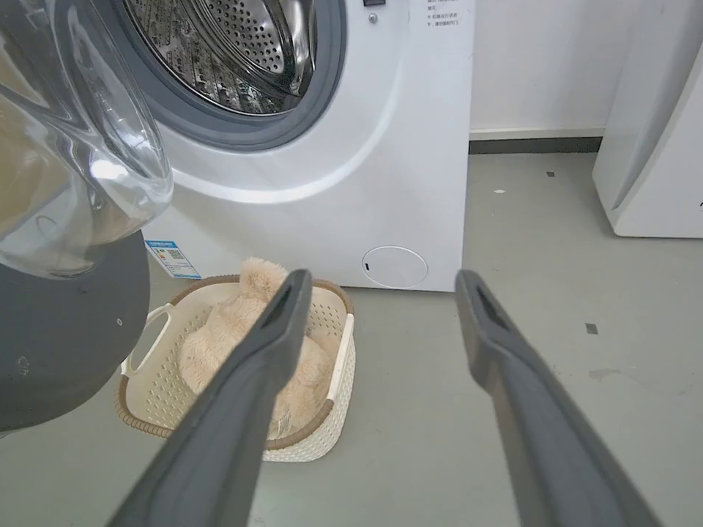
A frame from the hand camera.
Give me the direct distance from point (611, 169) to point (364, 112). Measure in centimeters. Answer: 56cm
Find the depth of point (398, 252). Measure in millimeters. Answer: 584mm
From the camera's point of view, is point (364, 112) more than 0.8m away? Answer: no
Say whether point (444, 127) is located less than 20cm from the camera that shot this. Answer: no
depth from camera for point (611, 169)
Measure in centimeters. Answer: 68cm
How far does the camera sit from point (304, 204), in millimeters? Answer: 550mm
